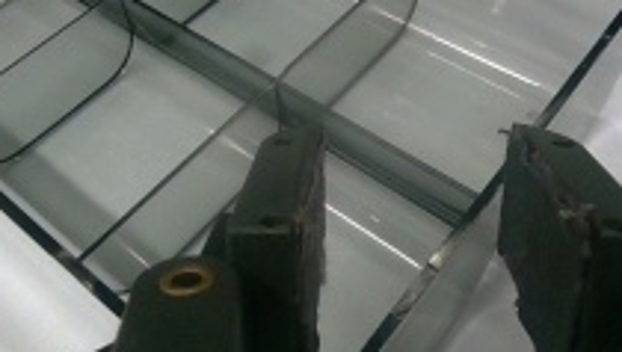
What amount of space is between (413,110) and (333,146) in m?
0.03

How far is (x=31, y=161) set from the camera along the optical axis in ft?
0.58

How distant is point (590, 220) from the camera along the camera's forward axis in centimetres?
7.0

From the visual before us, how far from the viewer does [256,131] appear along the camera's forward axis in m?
0.16

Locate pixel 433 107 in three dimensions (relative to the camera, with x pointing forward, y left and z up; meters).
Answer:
(0.170, -0.033, 0.018)

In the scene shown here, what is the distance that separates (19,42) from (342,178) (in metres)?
0.12

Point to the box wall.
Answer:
(552, 75)

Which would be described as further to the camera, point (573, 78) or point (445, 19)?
point (445, 19)

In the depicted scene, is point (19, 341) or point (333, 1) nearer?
point (19, 341)

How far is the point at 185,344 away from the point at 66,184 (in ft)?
0.40

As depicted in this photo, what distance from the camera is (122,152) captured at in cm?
17.4

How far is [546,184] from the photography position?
0.08 m

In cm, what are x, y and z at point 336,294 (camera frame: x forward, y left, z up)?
(14.4, -0.6, -2.6)

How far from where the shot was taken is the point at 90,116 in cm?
18.2

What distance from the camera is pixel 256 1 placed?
20.3cm

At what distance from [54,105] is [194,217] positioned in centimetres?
5.5

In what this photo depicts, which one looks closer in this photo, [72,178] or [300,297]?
[300,297]

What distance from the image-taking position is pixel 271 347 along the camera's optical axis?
0.08 metres
